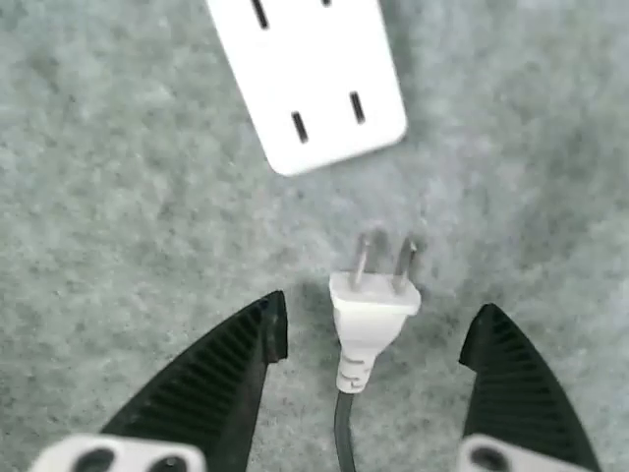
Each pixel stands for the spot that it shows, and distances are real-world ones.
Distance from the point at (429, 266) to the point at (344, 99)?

approx. 5.8 cm

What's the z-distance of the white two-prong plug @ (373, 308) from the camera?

approx. 11.3 cm

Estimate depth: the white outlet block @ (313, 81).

approx. 8.5 cm

